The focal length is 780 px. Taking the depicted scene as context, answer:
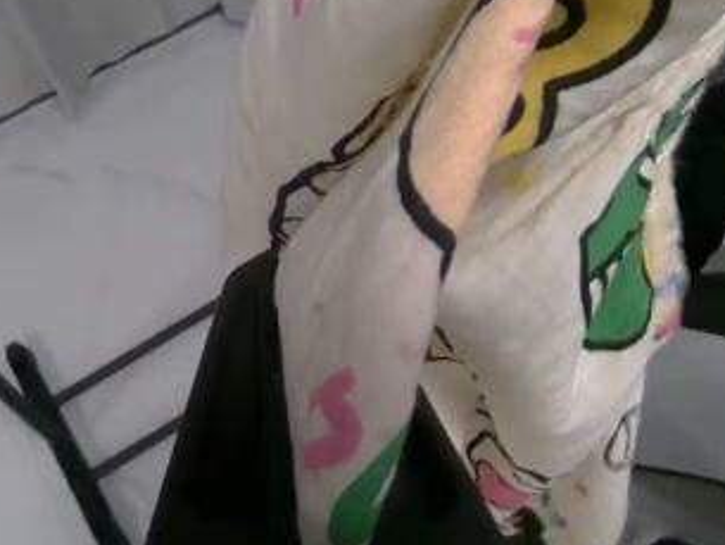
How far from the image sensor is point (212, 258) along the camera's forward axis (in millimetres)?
1266

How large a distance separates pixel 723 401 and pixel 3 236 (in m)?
1.152

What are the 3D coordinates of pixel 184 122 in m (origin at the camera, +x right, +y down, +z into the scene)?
(-0.332, -0.277, 1.409)

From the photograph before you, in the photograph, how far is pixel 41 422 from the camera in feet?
3.225

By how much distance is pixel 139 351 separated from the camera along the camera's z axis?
46.39 inches

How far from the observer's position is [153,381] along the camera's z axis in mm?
1161

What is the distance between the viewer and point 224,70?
4.798 feet

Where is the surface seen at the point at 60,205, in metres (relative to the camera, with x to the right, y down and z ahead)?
(-0.538, -0.119, 1.314)

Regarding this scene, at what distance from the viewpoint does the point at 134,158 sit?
1369 mm

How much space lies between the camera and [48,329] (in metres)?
1.199

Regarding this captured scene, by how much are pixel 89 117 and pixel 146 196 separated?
226 mm

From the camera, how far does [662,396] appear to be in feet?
3.802

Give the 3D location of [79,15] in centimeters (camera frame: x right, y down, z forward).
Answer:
(-50.9, -46.4, 134.0)

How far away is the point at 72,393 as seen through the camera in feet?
3.731
